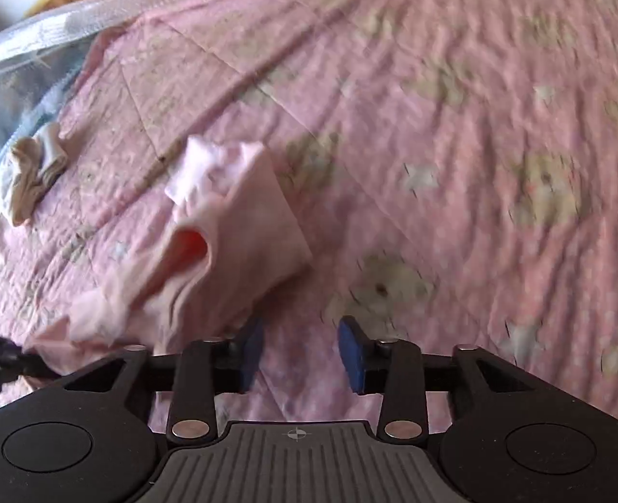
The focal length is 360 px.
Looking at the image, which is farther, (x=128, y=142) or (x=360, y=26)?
(x=128, y=142)

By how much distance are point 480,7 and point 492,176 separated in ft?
0.71

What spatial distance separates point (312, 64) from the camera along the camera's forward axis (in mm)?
319

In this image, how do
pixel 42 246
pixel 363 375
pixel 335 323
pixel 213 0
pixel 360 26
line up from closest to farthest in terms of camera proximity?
pixel 363 375 < pixel 335 323 < pixel 360 26 < pixel 42 246 < pixel 213 0

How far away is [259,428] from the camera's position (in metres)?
0.06

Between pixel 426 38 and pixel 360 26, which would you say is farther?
pixel 360 26

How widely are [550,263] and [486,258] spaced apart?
4.0cm

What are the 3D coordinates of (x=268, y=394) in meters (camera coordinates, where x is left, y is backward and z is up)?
(0.024, -0.206, -0.087)

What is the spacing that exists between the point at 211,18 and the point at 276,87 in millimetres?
276

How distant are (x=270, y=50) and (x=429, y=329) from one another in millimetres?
335

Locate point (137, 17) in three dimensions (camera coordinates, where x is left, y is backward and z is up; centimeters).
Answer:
(35.3, -56.7, 48.4)

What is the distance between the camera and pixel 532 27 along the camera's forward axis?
24.0 cm

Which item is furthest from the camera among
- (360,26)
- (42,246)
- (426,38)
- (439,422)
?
(42,246)

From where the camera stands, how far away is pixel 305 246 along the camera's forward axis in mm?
222

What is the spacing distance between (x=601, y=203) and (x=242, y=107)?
1.039 ft

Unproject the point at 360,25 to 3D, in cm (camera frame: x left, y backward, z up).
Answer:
(-5.5, -32.0, 23.5)

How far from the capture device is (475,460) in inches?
1.95

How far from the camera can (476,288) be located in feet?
0.61

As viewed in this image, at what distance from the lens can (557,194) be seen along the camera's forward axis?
0.605 feet

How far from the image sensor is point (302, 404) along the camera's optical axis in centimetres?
19.6

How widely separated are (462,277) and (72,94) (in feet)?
2.64

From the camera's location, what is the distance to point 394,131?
25.0 centimetres
